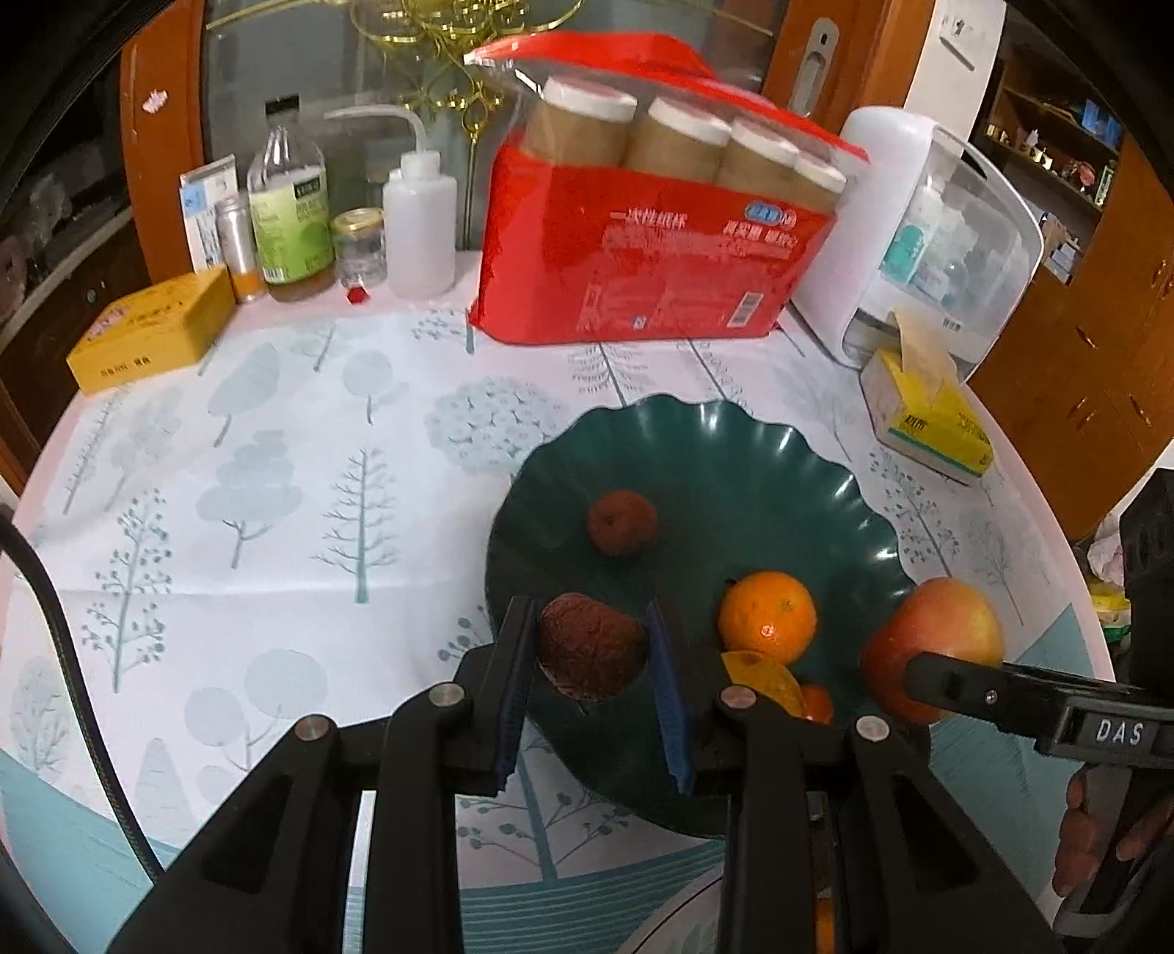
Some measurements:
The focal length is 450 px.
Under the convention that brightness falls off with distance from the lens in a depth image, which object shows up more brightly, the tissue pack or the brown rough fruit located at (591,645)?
The brown rough fruit.
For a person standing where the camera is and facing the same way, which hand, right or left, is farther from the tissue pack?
Left.
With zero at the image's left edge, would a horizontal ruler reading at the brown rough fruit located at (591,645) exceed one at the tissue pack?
No.
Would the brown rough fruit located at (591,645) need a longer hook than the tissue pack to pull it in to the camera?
No.
